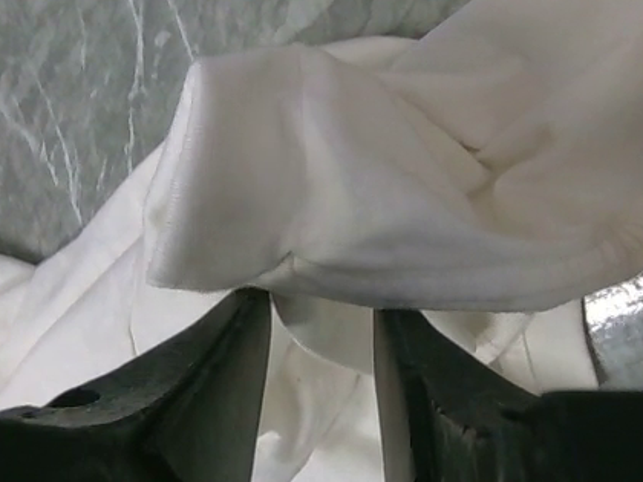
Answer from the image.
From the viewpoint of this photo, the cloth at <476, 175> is 13.8 cm away.
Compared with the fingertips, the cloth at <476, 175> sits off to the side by 3.6 cm to the right.
